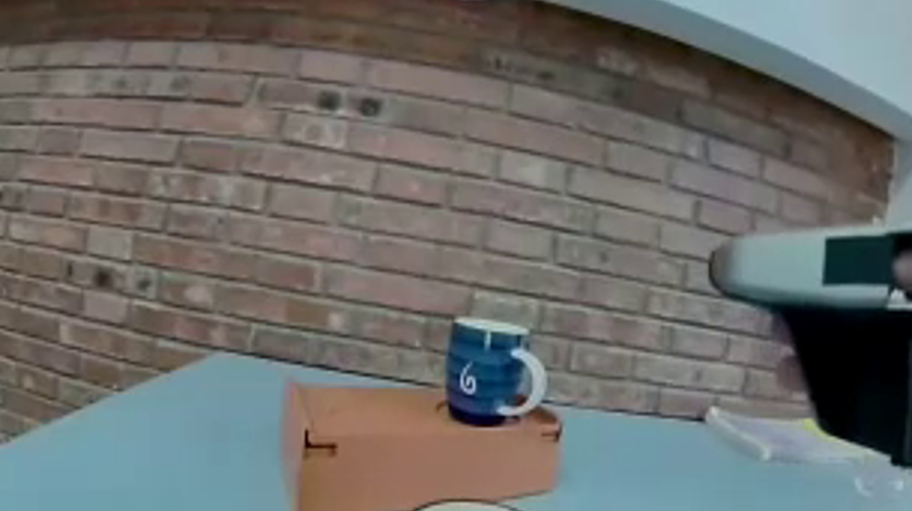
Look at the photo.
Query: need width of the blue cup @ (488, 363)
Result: Maybe 8.5cm.
